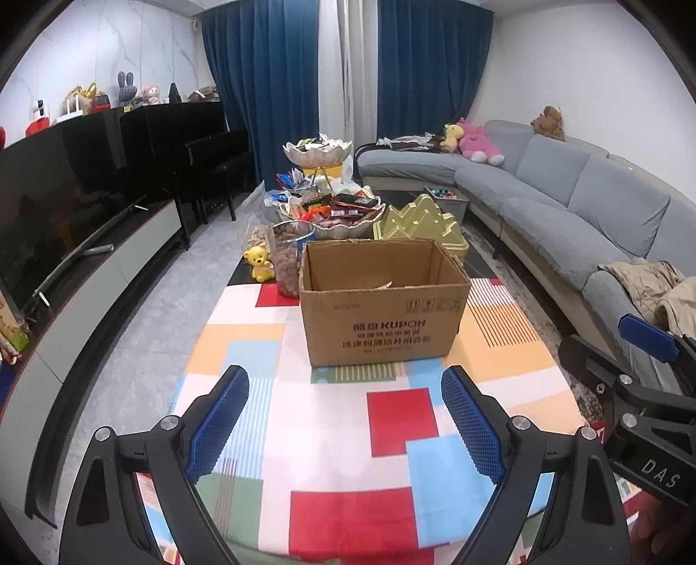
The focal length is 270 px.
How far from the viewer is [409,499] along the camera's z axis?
0.821 feet

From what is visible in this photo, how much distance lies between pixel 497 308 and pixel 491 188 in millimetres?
1175

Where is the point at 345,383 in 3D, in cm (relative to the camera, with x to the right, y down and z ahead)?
(0.0, 13.6, 39.6)

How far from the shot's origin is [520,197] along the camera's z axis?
117.8 centimetres

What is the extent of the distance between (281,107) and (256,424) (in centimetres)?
269.9

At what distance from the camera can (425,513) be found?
0.231 metres

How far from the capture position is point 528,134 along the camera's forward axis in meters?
1.570

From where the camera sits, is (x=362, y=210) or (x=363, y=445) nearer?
(x=363, y=445)

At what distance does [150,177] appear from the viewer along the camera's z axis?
133.0cm

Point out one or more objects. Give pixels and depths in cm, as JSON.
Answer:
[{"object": "colourful patchwork tablecloth", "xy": [348, 435], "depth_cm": 32.8}, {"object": "gold mountain-shaped tin", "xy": [420, 224], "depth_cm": 51.6}, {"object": "grey sofa", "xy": [566, 217], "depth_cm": 96.9}, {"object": "open cardboard box", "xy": [383, 317], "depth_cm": 35.3}]

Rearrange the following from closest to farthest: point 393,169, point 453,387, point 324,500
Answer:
1. point 453,387
2. point 324,500
3. point 393,169

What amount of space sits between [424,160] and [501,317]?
68.40 inches

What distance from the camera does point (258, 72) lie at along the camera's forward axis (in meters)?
1.821

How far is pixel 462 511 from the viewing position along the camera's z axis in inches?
8.86

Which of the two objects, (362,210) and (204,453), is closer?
(204,453)

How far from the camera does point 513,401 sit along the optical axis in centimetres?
34.3

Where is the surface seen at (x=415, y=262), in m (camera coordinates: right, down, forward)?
(0.127, -0.060, 0.470)

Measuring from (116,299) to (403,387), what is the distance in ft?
4.343
